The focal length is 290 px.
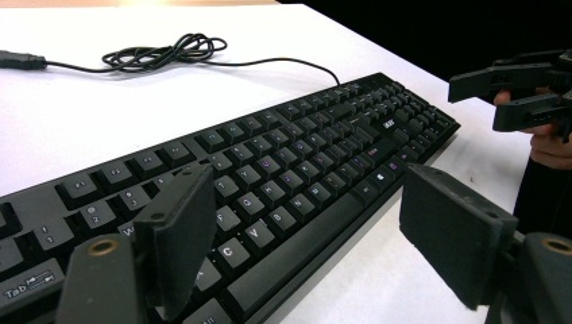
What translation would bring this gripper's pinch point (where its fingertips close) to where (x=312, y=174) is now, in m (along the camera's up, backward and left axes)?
(-0.002, -0.100, -0.009)

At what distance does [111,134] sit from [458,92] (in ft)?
0.986

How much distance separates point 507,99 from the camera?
284 millimetres

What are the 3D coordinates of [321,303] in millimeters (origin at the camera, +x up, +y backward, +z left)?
(-81, -169, -21)

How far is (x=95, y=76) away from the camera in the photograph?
263mm

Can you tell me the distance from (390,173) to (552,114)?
0.414 ft

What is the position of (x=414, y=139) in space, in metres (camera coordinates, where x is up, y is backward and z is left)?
(0.023, -0.299, -0.132)

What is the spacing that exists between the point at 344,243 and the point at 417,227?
4.59 inches

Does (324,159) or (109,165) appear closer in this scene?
(109,165)

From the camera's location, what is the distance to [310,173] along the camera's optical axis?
0.215m

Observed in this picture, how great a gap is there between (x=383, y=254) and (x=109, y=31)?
362 millimetres

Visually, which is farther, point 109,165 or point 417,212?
point 109,165

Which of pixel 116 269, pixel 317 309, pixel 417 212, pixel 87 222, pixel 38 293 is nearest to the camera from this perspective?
pixel 116 269

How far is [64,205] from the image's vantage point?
0.150 meters

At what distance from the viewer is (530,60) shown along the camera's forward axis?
28.4cm

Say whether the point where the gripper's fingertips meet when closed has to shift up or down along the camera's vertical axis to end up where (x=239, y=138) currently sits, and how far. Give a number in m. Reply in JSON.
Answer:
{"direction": "up", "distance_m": 0.026}

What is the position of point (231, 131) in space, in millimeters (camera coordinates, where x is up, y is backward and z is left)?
(23, -221, 41)

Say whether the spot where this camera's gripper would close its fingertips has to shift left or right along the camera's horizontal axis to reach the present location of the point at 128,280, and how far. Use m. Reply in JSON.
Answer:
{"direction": "left", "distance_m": 0.038}

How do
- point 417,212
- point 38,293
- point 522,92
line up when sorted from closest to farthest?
point 417,212 → point 38,293 → point 522,92

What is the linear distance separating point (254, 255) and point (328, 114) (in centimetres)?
16.4

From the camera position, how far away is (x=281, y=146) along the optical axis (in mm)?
231

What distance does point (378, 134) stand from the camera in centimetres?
28.1

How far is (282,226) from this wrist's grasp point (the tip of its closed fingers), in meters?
0.070

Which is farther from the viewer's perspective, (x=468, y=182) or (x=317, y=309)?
(x=468, y=182)

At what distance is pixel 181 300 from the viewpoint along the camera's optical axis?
0.223ft

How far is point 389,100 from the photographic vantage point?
13.63 inches

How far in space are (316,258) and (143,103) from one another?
0.196 meters
